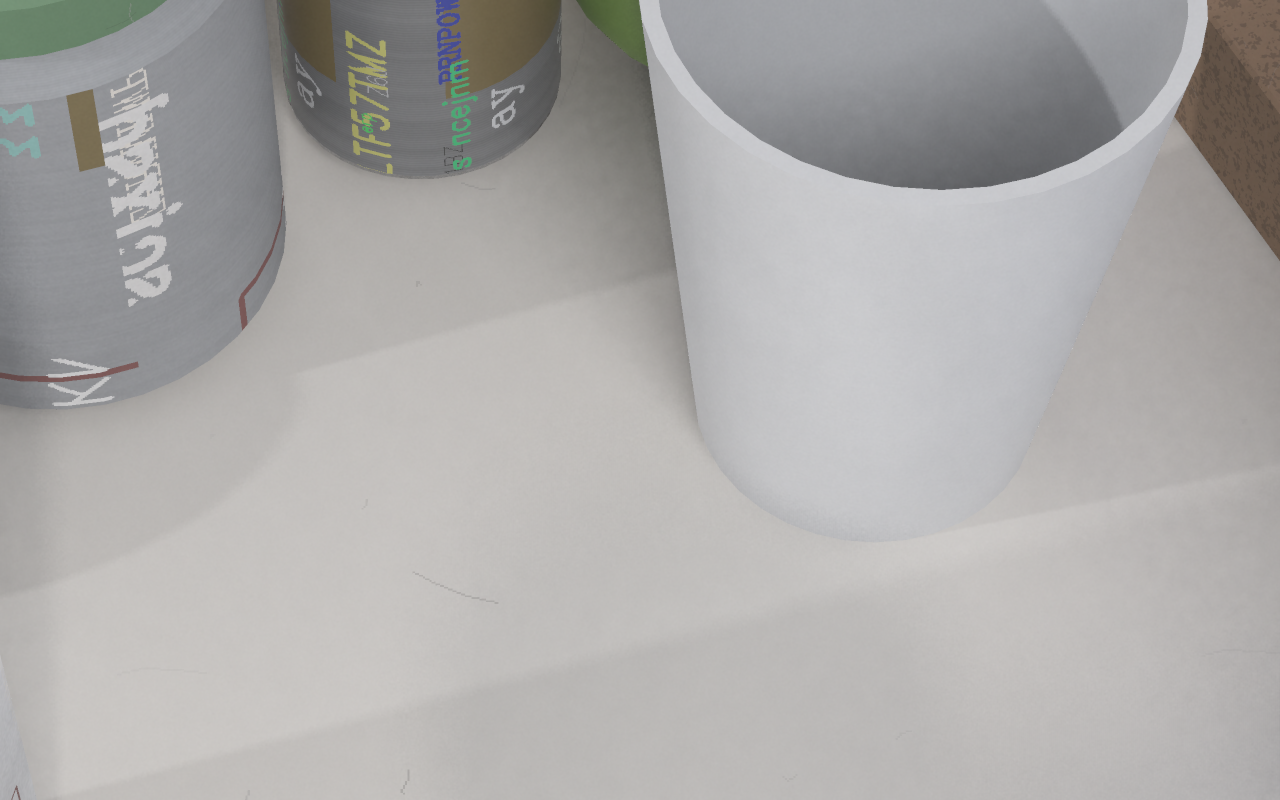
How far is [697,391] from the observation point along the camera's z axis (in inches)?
23.23

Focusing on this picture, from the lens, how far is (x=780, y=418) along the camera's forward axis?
0.562m

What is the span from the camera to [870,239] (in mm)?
503

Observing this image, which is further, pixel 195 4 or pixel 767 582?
pixel 767 582

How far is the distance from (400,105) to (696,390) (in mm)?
78

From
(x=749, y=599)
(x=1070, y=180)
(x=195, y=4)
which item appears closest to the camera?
(x=1070, y=180)

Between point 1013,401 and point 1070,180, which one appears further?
point 1013,401

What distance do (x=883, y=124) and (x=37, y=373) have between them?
0.509 ft

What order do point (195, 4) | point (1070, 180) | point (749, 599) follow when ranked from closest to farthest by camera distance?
point (1070, 180), point (195, 4), point (749, 599)

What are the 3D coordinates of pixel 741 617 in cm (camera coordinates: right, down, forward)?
(1.8, 3.8, 58.2)

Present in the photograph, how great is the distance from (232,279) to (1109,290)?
162 mm

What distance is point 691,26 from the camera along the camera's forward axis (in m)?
0.549

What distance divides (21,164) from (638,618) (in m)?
0.131

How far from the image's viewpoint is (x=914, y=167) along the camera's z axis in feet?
1.975

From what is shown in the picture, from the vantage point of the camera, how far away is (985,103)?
58.5cm

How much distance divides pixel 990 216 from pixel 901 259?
1.7cm

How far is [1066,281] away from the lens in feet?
1.733

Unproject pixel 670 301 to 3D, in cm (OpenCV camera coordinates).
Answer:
(0.6, -1.8, 62.1)

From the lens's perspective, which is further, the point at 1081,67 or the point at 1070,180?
the point at 1081,67

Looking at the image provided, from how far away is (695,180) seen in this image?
521 mm

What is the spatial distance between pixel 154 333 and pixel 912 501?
0.135 metres

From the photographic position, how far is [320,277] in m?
0.622

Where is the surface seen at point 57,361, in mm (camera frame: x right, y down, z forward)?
(-101, -7, 584)
